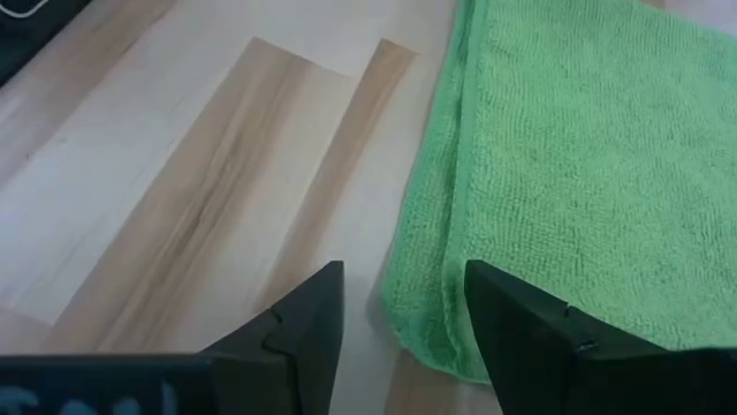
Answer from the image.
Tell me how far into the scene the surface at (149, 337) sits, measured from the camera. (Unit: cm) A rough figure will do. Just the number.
9

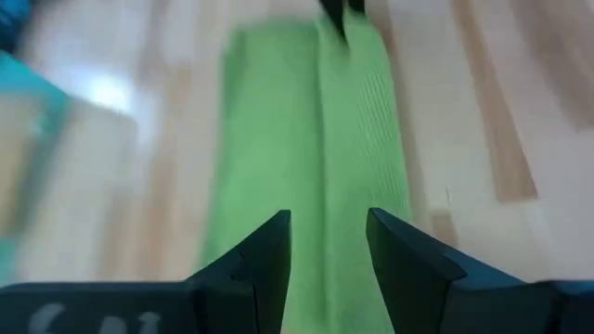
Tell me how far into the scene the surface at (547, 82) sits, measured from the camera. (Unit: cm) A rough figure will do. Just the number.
14

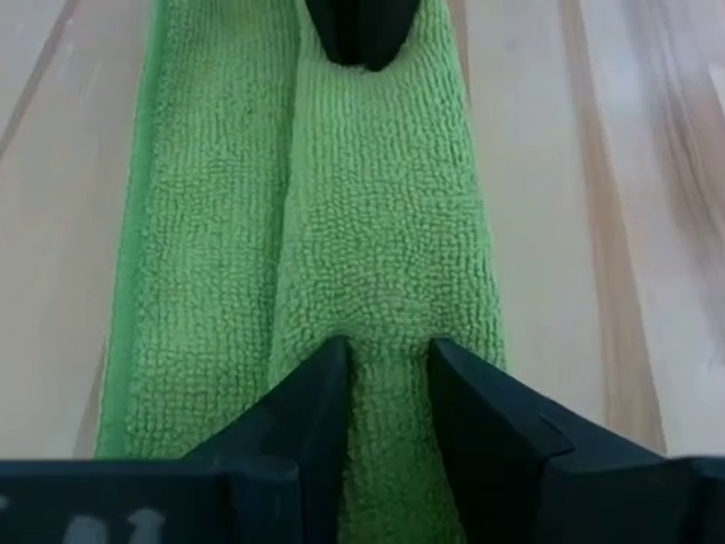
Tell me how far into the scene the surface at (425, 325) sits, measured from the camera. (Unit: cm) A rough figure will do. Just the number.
10

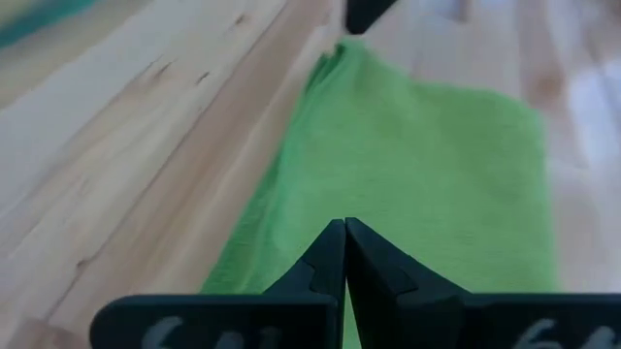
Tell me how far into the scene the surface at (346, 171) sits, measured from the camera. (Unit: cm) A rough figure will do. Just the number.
19

